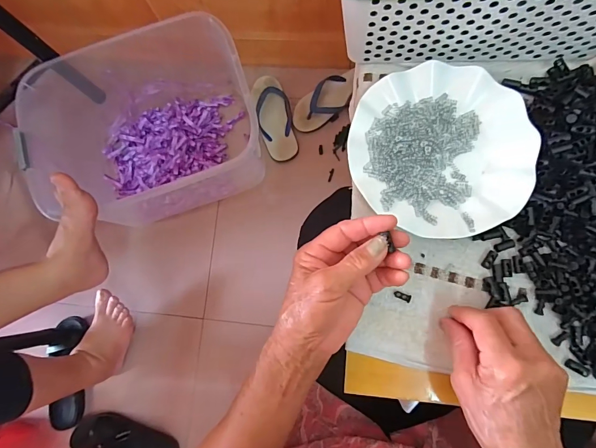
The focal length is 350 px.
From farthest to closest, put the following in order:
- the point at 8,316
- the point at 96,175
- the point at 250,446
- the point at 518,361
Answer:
the point at 96,175
the point at 8,316
the point at 250,446
the point at 518,361

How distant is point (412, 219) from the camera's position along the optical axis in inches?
13.85

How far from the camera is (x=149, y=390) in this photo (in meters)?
0.835

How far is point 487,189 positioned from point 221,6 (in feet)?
2.313

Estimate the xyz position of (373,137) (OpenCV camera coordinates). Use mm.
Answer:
(80, -92, 376)

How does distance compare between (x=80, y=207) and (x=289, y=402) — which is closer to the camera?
(x=289, y=402)

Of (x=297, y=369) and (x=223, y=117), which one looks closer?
(x=297, y=369)

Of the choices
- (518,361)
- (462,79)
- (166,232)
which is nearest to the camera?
(518,361)

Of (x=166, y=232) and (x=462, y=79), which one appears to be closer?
(x=462, y=79)

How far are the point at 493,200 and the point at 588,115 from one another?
11.4cm

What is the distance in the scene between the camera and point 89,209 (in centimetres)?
60.4

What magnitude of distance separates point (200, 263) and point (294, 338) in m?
0.662

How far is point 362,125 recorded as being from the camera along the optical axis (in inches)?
14.75

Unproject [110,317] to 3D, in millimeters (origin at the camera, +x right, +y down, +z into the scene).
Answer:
(-425, 212, 803)

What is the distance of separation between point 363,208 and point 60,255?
507mm

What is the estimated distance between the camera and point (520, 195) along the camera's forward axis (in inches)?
13.58

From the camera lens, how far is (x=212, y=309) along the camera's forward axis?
2.897ft

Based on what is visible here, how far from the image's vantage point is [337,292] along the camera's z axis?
0.281 meters

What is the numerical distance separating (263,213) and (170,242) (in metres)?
0.251

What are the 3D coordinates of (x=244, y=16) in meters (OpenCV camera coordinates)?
(-0.120, -0.466, 0.797)

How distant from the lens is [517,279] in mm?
351

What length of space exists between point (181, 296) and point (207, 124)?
450mm

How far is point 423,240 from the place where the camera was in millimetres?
367
